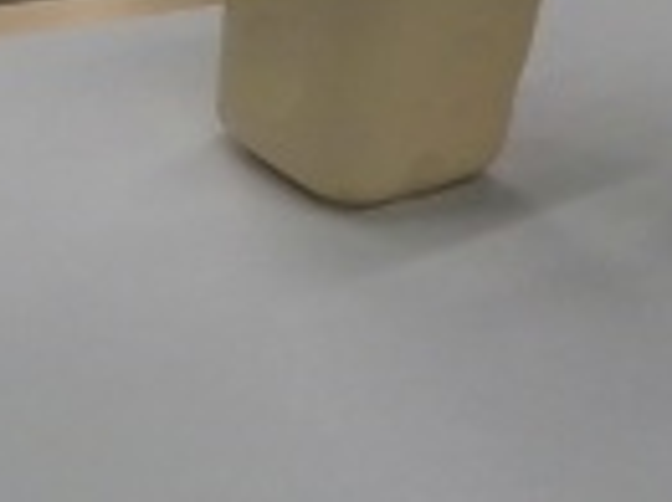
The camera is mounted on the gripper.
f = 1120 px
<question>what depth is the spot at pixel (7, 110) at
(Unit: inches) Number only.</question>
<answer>15.8</answer>
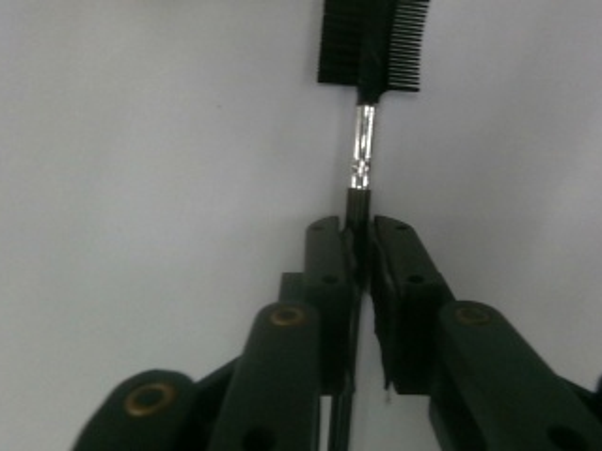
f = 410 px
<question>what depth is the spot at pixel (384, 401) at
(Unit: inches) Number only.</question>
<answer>4.3</answer>
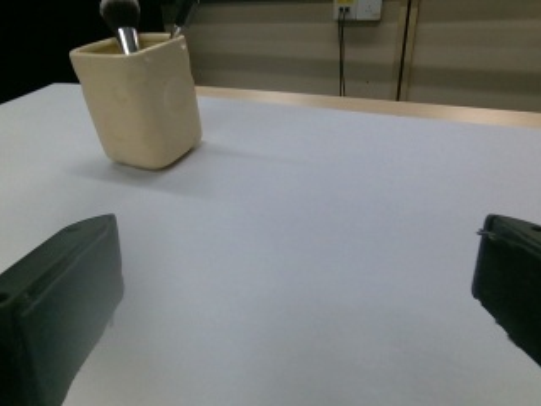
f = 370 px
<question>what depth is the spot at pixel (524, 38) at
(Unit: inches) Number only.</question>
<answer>48.0</answer>
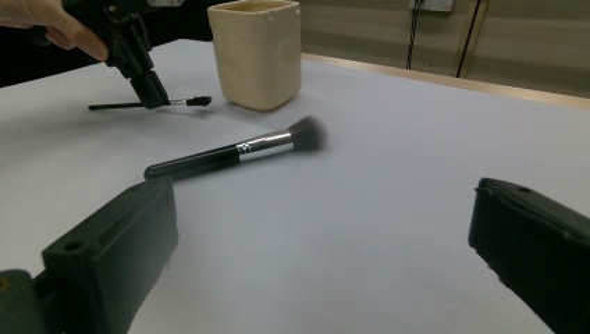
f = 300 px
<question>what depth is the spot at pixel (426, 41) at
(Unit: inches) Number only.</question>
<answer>53.8</answer>
